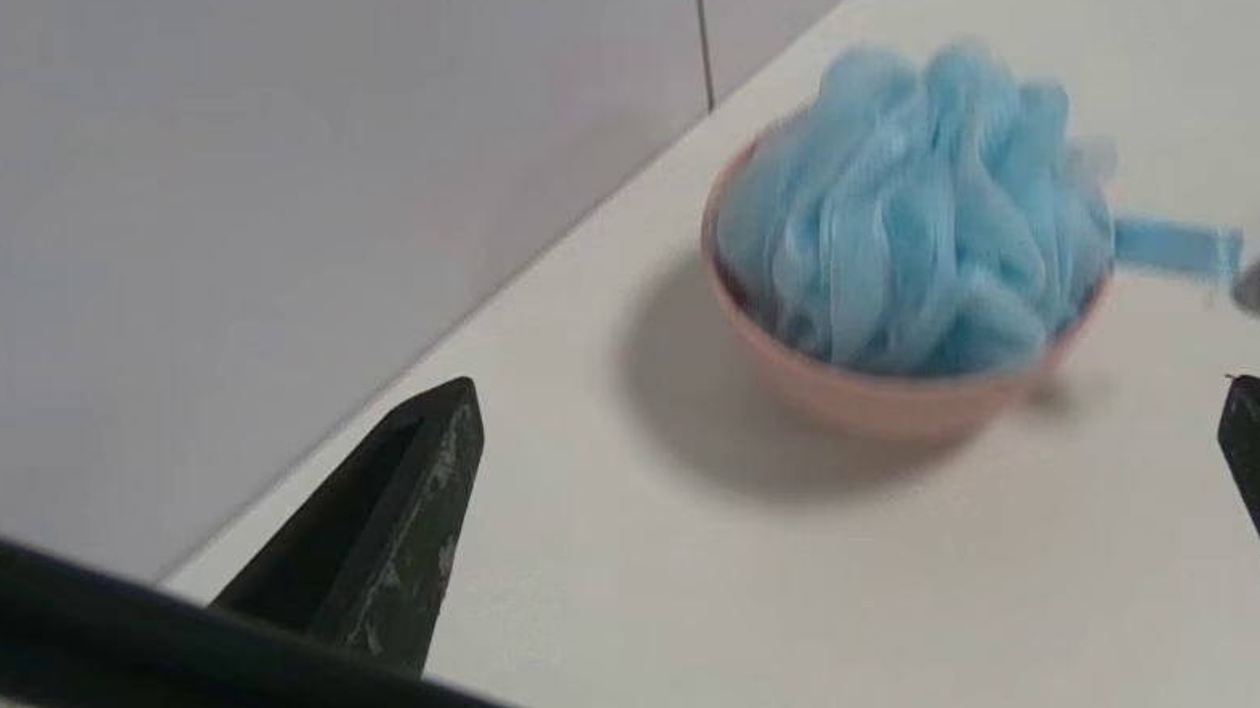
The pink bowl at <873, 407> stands 7.1 cm high.
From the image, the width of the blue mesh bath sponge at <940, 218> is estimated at 13.6 cm.
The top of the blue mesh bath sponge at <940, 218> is 12.0 cm above the work surface.
